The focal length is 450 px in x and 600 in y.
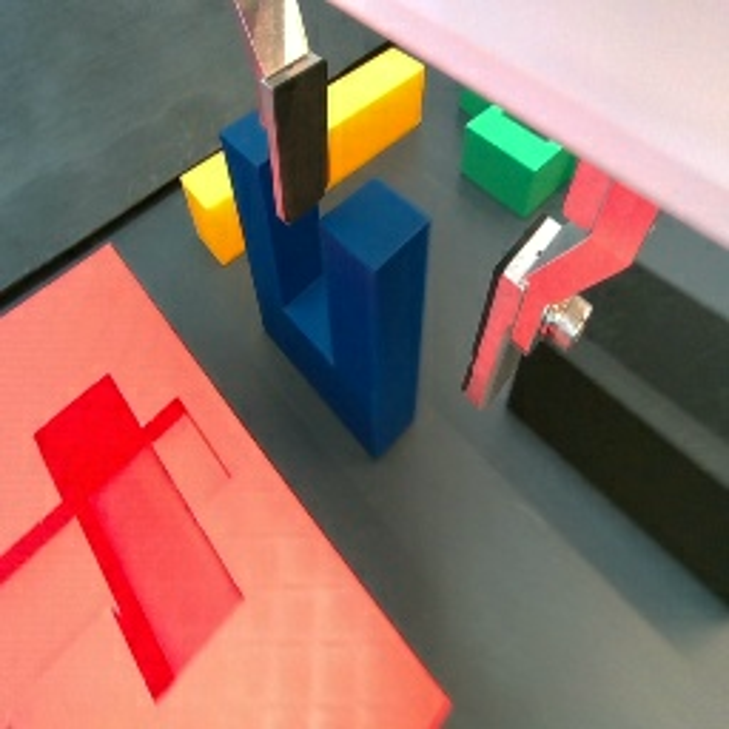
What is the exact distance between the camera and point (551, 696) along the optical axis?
17.8 cm

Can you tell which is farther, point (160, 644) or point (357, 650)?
point (160, 644)

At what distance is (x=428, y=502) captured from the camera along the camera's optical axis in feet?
0.72

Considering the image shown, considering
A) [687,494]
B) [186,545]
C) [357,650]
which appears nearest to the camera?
[357,650]

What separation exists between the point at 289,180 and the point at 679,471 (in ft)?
0.58

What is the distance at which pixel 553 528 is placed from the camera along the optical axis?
0.21 meters

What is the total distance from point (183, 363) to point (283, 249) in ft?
0.20

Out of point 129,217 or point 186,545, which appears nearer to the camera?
point 186,545

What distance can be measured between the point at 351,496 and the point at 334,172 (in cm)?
19.9

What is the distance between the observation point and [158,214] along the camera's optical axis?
337mm

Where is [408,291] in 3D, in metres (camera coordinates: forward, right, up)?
(0.176, 0.021, 0.022)

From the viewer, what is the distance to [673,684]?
0.18 meters

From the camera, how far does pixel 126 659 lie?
0.14 m

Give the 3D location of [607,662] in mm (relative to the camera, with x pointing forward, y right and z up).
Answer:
(183, 104, -92)

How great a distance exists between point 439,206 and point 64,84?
273mm

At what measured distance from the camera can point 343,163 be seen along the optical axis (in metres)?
0.34

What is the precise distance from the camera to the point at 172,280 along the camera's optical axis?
0.991 feet

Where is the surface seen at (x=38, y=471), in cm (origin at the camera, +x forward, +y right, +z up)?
(17.4, -12.5, -3.1)

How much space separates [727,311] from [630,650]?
0.18 metres

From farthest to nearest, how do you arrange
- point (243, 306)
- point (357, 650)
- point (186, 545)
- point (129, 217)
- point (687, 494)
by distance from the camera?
1. point (129, 217)
2. point (243, 306)
3. point (186, 545)
4. point (687, 494)
5. point (357, 650)

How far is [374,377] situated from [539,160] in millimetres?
193

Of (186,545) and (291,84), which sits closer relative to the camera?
(291,84)

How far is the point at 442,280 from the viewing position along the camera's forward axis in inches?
11.48
